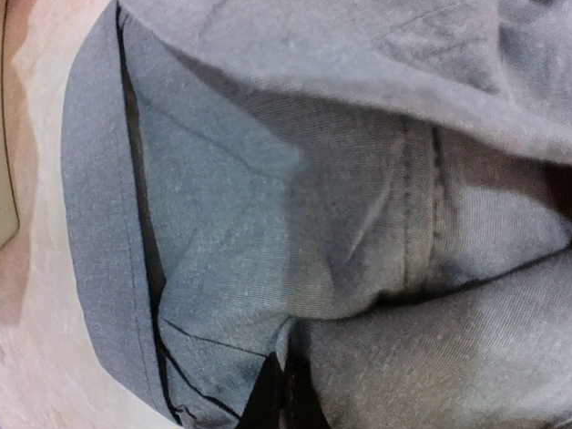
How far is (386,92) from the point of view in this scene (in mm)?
79

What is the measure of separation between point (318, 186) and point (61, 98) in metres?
0.132

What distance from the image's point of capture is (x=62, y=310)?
0.404 feet

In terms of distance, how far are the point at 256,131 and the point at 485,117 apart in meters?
0.067

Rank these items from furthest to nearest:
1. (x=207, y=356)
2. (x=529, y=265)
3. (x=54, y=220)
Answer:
1. (x=54, y=220)
2. (x=207, y=356)
3. (x=529, y=265)

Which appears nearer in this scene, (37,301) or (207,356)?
(207,356)

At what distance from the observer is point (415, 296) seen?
0.271 ft

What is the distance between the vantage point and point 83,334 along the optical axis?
0.120m

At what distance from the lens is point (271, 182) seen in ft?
0.298

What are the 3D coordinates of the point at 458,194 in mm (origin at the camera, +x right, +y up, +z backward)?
(47, 5, -75)

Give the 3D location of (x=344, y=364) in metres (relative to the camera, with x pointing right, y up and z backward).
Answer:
(0.017, -0.043, -0.081)

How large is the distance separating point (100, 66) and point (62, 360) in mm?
153

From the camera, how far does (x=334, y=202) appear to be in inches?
3.38

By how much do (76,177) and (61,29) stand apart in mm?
91

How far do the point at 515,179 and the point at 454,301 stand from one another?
3.9cm

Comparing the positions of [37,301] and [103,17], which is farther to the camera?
[37,301]

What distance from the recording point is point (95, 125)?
108mm

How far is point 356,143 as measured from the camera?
83 mm

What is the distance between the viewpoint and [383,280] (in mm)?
81

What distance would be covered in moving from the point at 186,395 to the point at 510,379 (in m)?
0.114

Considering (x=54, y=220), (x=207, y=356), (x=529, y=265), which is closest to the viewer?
(x=529, y=265)

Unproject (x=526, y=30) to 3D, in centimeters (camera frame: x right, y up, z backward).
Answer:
(8.0, 6.1, -6.9)
